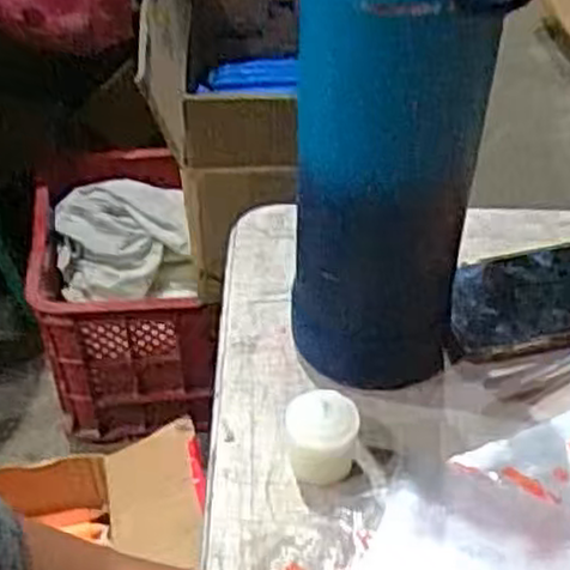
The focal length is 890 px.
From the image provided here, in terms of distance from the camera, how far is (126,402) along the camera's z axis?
1.33m

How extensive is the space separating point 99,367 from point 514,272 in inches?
32.46

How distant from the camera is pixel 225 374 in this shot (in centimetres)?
53.4

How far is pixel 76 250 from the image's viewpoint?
1.32 metres

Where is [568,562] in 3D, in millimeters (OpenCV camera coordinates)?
(137, 134, 417)

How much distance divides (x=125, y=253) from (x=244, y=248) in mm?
725

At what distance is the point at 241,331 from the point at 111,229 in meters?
0.80

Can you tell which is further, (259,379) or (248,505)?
(259,379)

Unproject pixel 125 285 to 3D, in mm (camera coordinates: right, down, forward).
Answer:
(-232, 4, 1303)

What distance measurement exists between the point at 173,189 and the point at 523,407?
94.9 cm

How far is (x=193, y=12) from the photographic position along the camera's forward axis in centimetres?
137.2

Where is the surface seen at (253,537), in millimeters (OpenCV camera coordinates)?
(-16, 129, 443)

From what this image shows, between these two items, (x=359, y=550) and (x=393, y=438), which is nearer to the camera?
(x=359, y=550)

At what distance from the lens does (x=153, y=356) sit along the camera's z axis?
4.134 feet

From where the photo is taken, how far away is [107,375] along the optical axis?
1289 mm

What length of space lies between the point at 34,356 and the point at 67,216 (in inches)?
12.11

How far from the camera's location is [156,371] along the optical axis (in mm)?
1281

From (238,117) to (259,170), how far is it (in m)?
0.07

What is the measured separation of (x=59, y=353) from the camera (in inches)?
49.95

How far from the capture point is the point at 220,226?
1.11 m
